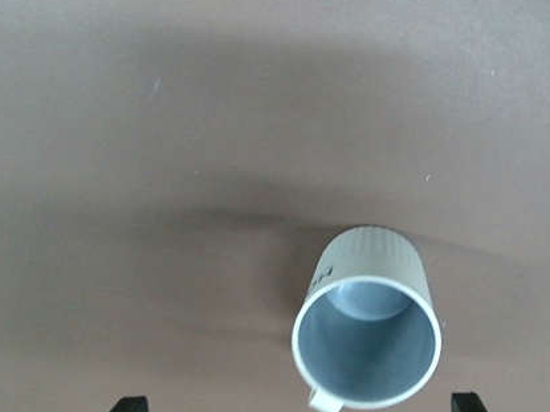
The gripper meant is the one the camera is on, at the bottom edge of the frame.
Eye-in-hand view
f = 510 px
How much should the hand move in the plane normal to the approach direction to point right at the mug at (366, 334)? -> 1.4 inches right, then 1.9 inches down
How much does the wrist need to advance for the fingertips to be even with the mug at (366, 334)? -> 7.8 inches
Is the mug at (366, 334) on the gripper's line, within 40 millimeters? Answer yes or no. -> no
